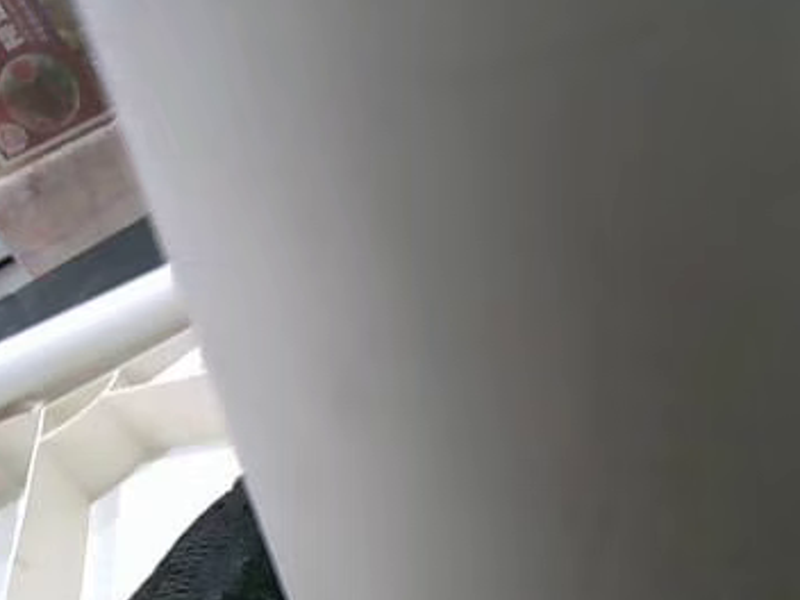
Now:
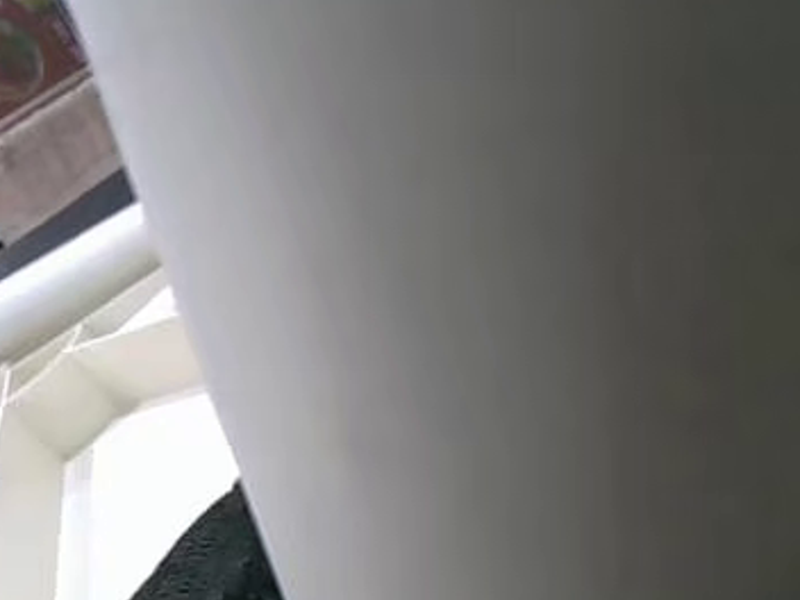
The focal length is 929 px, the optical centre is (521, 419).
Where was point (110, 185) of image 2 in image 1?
[140, 233]
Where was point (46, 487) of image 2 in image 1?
[73, 525]
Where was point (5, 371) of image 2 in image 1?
[40, 409]
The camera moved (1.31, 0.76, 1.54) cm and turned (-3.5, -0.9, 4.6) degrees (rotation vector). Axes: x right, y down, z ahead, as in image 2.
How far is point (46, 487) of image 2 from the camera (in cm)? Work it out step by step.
Match in image 1: (73, 525)
Lens distortion: small
Corrected for the turn = (73, 525) rotated by (3.5, 0.9, -4.6) degrees = (101, 502)
Parallax in x = 101 − 46 = 55 px
Pixels from centre = 101 − 521 = -420 px
Depth = (focal length × move right − pixels from centre × move ahead) / parallax = (929 × 1.31 − (-420) × 1.54) / 55 = (1216.99 − (-646.8)) / 55 = 1863.79 / 55 = 33.9 cm
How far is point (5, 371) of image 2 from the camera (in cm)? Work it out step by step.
Match in image 1: (40, 409)
Lens distortion: small
Corrected for the turn = (40, 409) rotated by (3.5, 0.9, -4.6) degrees = (56, 390)
Parallax in x = 56 − 5 = 51 px
Pixels from centre = 56 − 521 = -465 px
Depth = (focal length × move right − pixels from centre × move ahead) / parallax = (929 × 1.31 − (-465) × 1.54) / 51 = (1216.99 − (-716.1)) / 51 = 1933.09 / 51 = 37.9 cm
